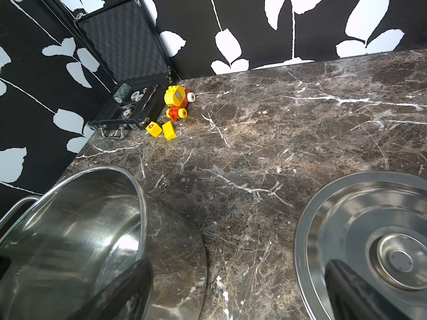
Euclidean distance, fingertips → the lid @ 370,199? ~10.9 inches.
